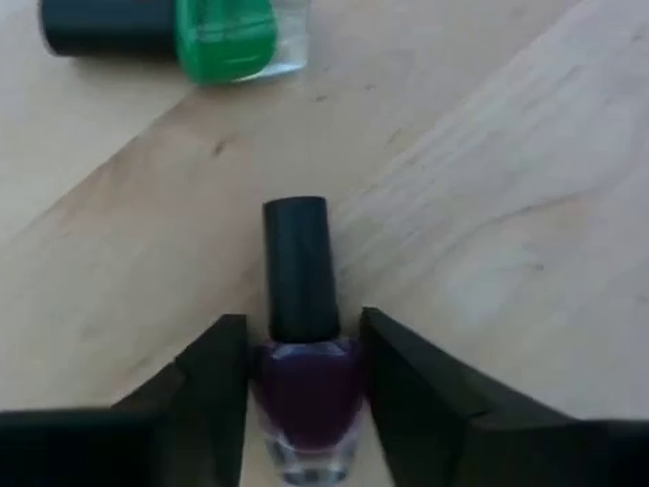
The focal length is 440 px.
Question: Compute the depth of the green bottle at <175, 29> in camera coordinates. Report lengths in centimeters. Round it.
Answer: Maybe 9 centimeters.

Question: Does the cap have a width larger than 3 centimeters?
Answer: no

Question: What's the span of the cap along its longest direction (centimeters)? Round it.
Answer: 3 centimeters end to end.

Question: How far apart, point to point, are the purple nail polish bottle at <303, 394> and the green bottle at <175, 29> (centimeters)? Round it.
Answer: approx 8 centimeters

